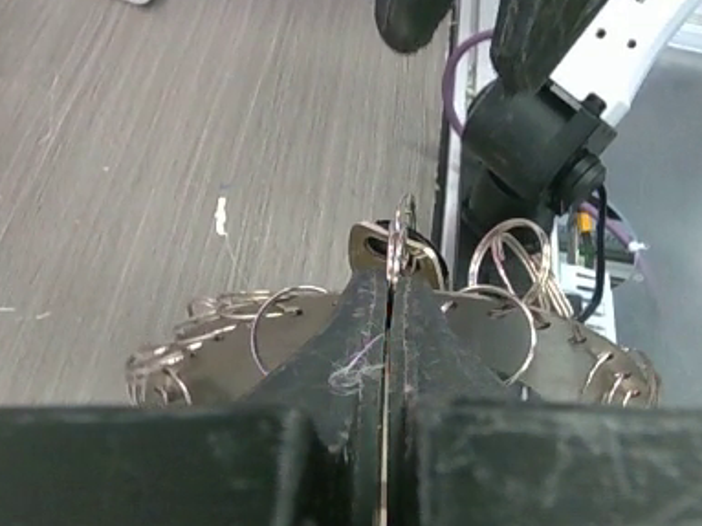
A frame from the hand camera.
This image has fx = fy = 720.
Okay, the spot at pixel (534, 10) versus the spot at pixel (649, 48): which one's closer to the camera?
the spot at pixel (534, 10)

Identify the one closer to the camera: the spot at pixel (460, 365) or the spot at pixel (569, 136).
the spot at pixel (460, 365)

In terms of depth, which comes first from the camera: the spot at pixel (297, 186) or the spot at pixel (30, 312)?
the spot at pixel (30, 312)

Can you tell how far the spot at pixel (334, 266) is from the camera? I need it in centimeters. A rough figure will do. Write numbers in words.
fifty centimetres

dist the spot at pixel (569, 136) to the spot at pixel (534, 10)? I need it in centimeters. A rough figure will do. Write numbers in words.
thirty-one centimetres

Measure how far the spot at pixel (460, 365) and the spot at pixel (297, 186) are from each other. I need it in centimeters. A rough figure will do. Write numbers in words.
forty-five centimetres

